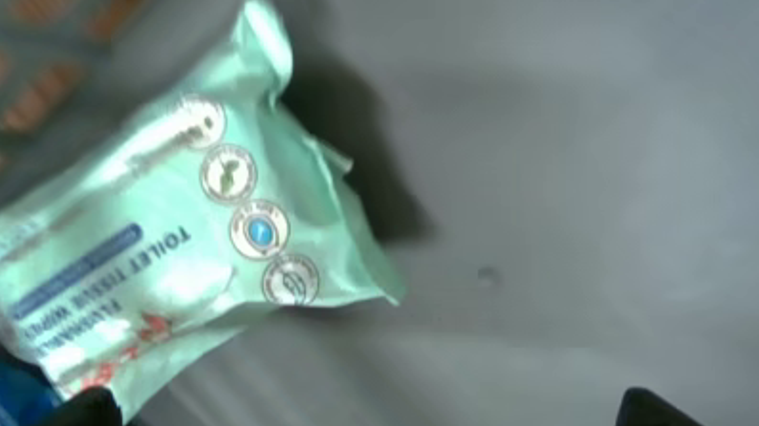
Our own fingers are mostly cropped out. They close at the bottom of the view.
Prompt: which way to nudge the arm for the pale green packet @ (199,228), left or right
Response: Left.

